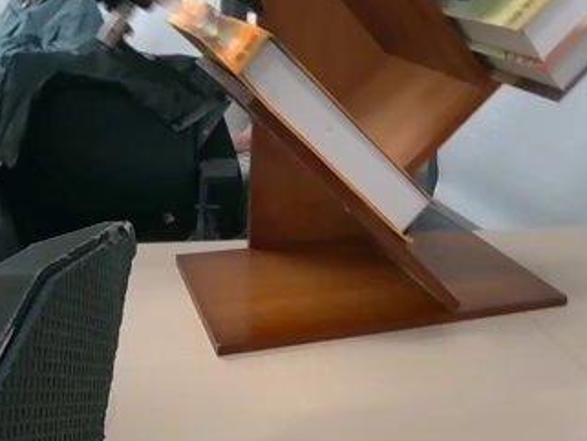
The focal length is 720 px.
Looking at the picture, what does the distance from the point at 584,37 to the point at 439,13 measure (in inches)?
3.59

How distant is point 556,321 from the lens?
55.5 centimetres

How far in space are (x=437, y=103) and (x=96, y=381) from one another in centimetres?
47.1

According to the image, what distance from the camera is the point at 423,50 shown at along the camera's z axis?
52.6 cm

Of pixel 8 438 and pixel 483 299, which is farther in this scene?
pixel 483 299

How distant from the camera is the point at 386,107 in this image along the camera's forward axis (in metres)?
0.577

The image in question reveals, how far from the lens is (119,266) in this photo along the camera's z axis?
0.323ft

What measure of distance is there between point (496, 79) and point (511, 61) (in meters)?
0.040

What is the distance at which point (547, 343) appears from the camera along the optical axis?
1.713 ft

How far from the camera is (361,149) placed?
47.2 centimetres

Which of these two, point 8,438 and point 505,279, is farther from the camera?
point 505,279

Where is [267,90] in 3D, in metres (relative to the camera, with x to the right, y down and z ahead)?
(-0.015, -0.078, 0.431)

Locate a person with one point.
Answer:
[15,43]

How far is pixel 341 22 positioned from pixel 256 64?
194 millimetres

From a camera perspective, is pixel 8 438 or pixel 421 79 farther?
pixel 421 79

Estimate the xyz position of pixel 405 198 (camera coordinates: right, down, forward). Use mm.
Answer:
(77, -15, 494)

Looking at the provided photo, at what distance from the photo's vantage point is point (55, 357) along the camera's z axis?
76mm

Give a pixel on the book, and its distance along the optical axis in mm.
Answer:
[326, 123], 455 mm

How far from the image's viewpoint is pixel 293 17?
0.576 metres
